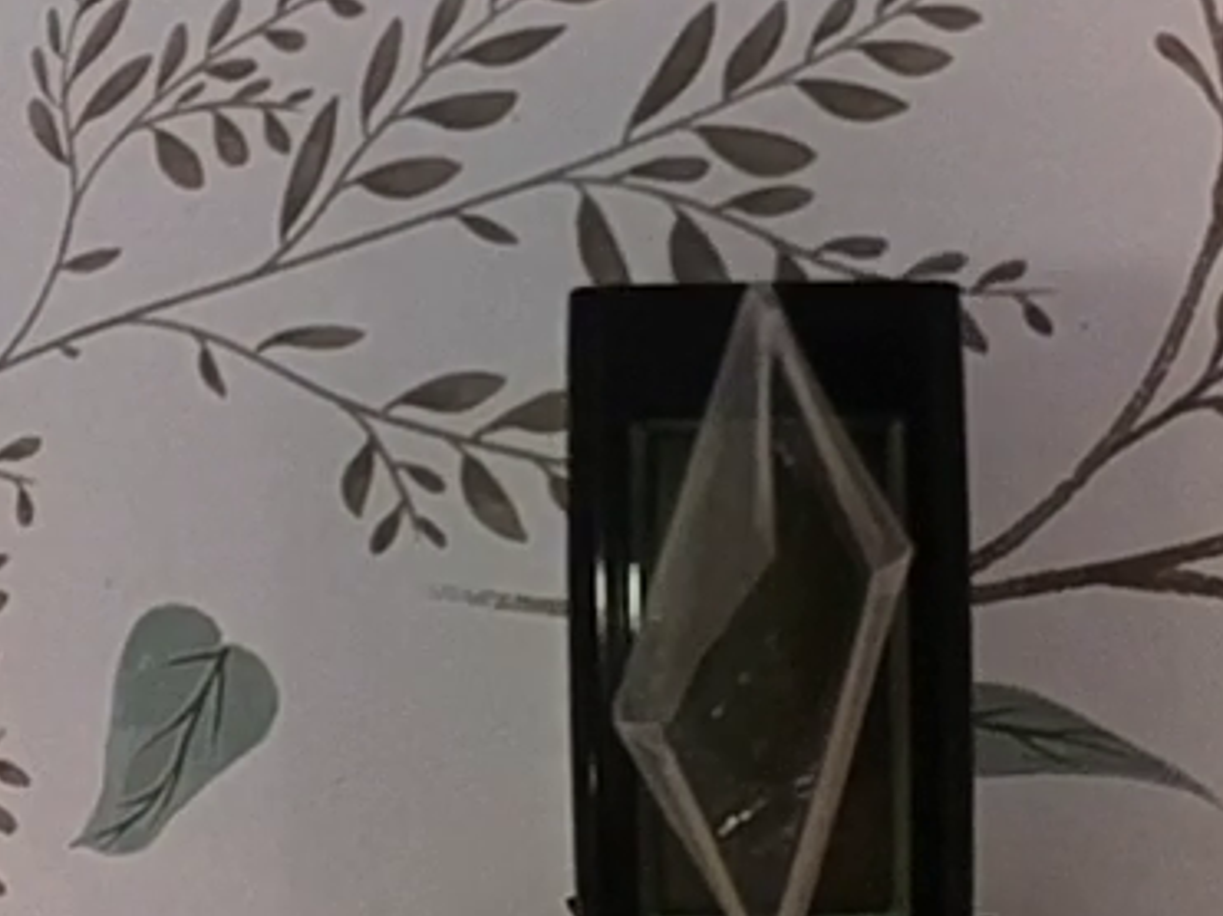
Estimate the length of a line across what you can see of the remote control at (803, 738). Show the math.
Physical span ≈ 2.8 cm
Edge pixels: (571, 741), (970, 737)
Span in pixels = √((970 − 571)² + (741 − 737)²) = 399 px
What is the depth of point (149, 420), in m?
0.106
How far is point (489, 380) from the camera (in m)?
0.105
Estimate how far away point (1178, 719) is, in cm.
9.8
